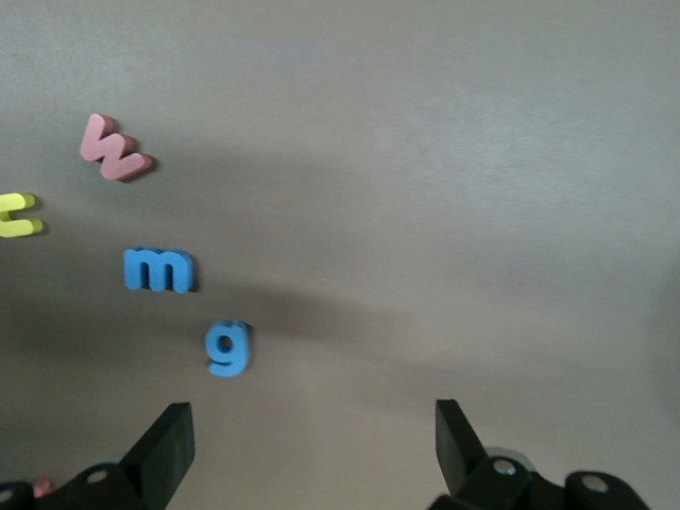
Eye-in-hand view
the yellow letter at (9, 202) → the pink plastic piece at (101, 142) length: 2.5 in
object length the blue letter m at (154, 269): 1.5 in
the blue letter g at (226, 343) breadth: 1.0 in
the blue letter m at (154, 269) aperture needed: 0.9 in
